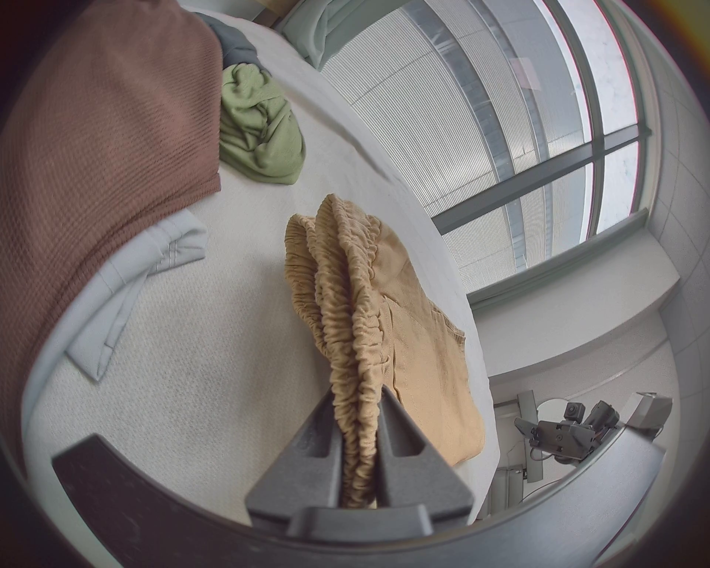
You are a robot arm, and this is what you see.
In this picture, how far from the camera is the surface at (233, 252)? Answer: It's about 10.0 cm away.
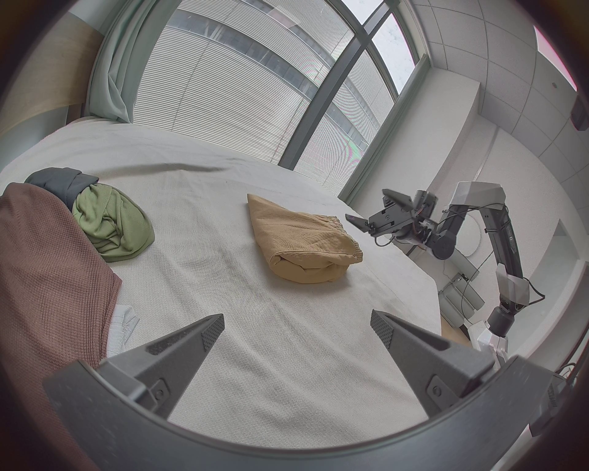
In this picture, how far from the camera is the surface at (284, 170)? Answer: It's about 119.6 cm away.
